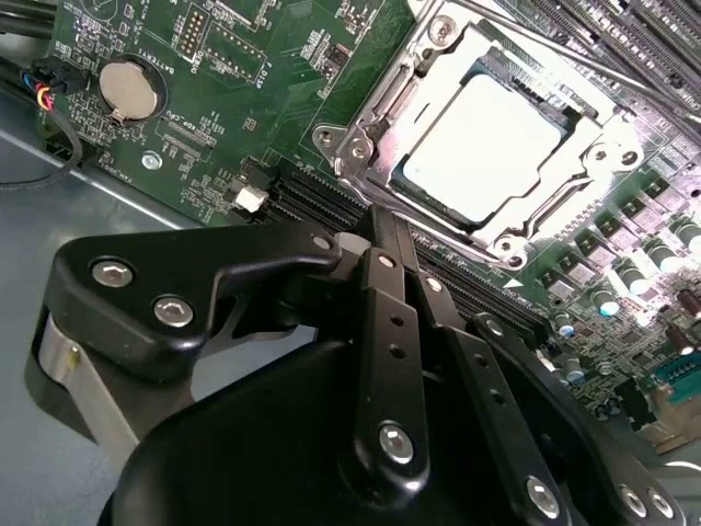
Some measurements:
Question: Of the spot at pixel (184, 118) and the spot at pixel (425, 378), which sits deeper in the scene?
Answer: the spot at pixel (184, 118)

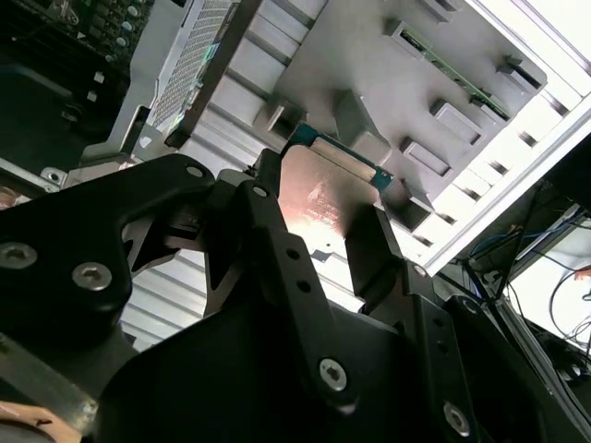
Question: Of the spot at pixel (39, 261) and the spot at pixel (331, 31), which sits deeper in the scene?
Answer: the spot at pixel (331, 31)

